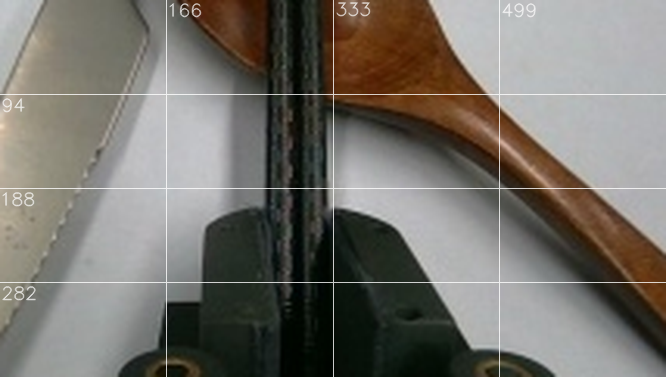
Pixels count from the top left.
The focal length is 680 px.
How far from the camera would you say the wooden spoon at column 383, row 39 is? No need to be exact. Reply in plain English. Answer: The range from the camera to the wooden spoon at column 383, row 39 is 11 cm.
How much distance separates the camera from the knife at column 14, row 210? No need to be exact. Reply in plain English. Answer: From the lens, the knife at column 14, row 210 is about 11 cm away.
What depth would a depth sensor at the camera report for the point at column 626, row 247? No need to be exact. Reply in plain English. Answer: The distance between the lens and the point at column 626, row 247 is 12 cm.
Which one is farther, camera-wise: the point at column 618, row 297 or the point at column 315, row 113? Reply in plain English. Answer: Given the point at column 618, row 297 and the point at column 315, row 113, the farther one from the lens is the point at column 618, row 297.
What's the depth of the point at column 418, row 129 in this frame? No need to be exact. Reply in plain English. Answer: In this image, the depth of the point at column 418, row 129 is roughly 12 cm.
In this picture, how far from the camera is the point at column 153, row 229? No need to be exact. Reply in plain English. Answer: The z-distance from the camera to the point at column 153, row 229 is 12 cm.
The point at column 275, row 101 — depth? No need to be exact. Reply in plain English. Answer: The point at column 275, row 101 appears at a camera distance of 10 cm.
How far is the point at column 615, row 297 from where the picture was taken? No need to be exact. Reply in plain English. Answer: The photo places the point at column 615, row 297 at a depth of 13 cm.
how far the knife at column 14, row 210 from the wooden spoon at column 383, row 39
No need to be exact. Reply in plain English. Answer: Taking depth into account, the knife at column 14, row 210 and the wooden spoon at column 383, row 39 are 7 cm apart.
